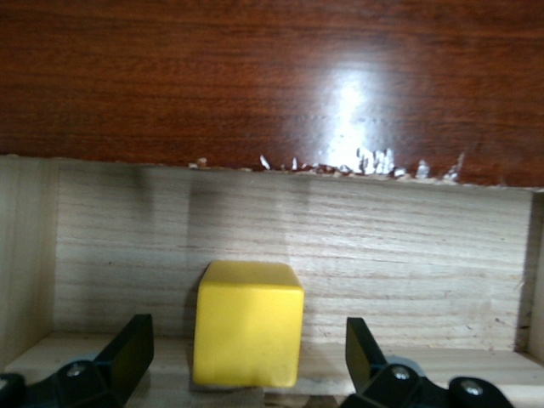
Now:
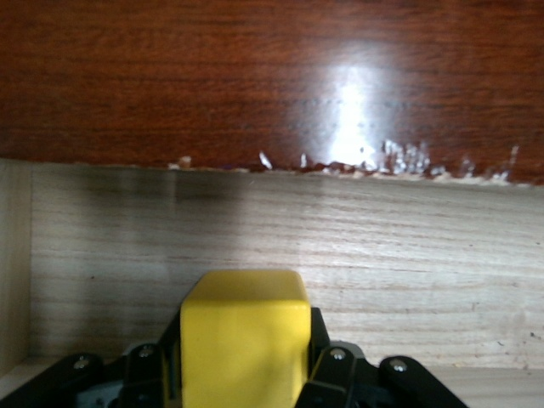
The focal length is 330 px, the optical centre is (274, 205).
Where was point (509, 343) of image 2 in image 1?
[477, 327]
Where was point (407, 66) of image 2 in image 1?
[377, 90]
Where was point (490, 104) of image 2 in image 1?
[442, 121]
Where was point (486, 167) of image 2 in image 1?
[439, 170]
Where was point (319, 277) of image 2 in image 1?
[309, 266]
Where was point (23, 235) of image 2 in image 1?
[51, 224]
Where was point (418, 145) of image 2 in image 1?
[385, 152]
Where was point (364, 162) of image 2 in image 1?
[343, 165]
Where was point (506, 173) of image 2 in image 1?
[454, 175]
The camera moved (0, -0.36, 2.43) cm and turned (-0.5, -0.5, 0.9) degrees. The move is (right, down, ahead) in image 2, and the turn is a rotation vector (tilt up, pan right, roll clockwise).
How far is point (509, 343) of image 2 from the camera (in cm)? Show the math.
In image 1: (477, 327)
Lens distortion: small
Without the rotation = (477, 327) rotated by (0.5, 0.5, -0.9) degrees = (482, 321)
Disparity in x = 482 − 509 = -27 px
Pixels from centre = 482 − 274 = 208 px
Depth = (focal length × move right − pixels from centre × move ahead) / disparity = (330 × 0 − 208 × 2.43) / (-27) = (0 − 505.44) / (-27) = -505.44 / (-27) = 18.7 cm
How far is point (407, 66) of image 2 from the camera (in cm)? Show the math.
In image 1: (377, 90)
Lens distortion: small
Without the rotation = (377, 90) rotated by (0.5, 0.5, -0.9) degrees = (379, 85)
Disparity in x = 379 − 407 = -28 px
Pixels from centre = 379 − 274 = 105 px
Depth = (focal length × move right − pixels from centre × move ahead) / disparity = (330 × 0 − 105 × 2.43) / (-28) = (0 − 255.15) / (-28) = -255.15 / (-28) = 9.1 cm
